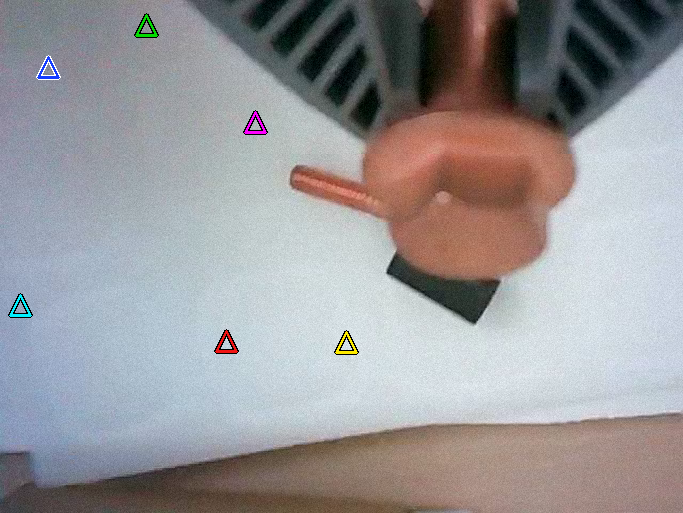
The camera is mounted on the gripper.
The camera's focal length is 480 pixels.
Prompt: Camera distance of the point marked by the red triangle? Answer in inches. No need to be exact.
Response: 12

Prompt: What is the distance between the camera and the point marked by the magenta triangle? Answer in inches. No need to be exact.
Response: 13

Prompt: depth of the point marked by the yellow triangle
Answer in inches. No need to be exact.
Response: 13

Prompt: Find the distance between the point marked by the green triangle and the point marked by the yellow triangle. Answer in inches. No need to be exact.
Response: 10

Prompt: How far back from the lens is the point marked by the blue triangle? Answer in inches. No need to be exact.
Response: 13

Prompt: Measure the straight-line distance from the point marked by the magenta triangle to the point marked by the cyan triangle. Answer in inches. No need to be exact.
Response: 7

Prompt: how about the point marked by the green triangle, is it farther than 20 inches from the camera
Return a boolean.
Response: False

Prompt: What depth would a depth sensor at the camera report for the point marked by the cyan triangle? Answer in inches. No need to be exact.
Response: 12

